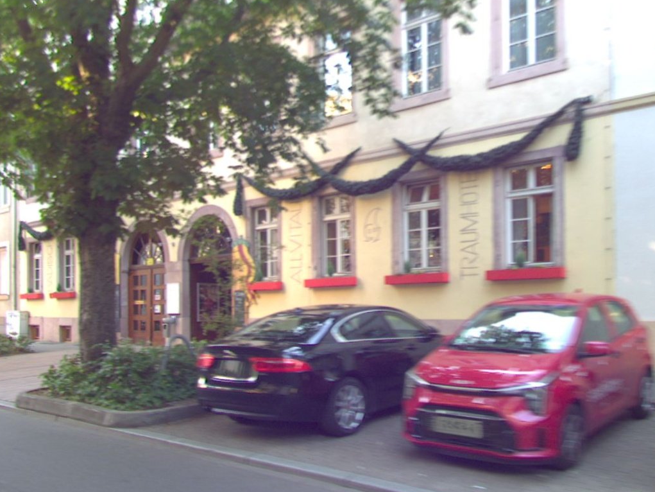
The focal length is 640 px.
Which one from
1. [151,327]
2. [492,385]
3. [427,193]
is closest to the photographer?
[492,385]

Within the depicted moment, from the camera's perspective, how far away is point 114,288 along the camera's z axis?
9.81 meters

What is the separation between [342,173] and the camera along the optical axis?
1455 centimetres

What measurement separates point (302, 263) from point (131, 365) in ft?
22.4

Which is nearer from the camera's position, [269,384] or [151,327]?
[269,384]

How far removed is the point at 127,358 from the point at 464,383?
5.27 meters

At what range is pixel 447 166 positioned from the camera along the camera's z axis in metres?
12.4

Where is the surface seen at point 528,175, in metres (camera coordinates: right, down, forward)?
(3.96, -1.35, 12.37)

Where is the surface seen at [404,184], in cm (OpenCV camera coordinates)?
(166, -127, 1355)

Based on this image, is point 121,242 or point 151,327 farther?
point 151,327

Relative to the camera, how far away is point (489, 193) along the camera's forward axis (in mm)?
11981

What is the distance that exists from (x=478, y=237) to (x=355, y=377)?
223 inches

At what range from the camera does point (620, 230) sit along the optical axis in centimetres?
1028

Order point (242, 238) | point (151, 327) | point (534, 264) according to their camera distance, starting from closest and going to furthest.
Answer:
point (534, 264) → point (242, 238) → point (151, 327)

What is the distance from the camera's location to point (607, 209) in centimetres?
1047

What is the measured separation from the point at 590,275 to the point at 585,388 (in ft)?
18.3

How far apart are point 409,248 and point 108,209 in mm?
6409

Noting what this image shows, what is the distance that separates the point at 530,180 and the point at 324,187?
5.00 meters

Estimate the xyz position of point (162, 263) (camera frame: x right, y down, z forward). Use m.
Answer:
(-4.95, 0.54, 19.86)

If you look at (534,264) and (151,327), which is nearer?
(534,264)

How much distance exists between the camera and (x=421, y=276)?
12654 millimetres

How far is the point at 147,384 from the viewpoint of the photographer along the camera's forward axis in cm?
873

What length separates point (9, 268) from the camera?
26587mm
